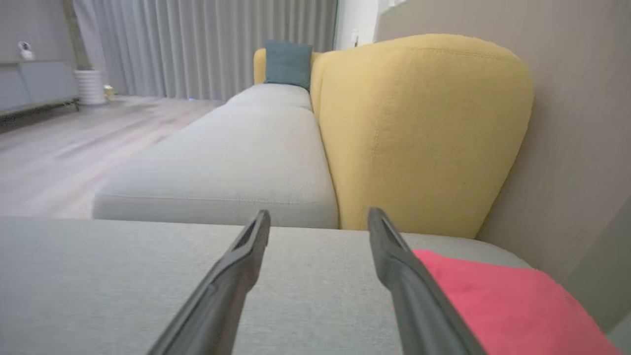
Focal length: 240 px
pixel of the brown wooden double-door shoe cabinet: can't see any brown wooden double-door shoe cabinet
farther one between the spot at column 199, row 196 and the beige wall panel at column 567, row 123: the spot at column 199, row 196
